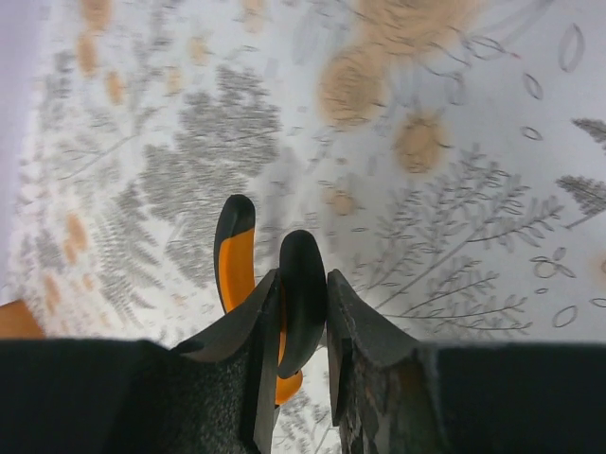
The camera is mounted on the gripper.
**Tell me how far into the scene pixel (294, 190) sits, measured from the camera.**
7.5 inches

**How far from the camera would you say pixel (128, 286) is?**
13.0 inches

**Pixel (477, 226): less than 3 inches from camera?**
nope

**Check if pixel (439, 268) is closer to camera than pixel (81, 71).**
yep

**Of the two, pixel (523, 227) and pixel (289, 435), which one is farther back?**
pixel (289, 435)

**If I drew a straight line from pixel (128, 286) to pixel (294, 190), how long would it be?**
8.6 inches

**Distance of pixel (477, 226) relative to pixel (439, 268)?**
1.0 inches

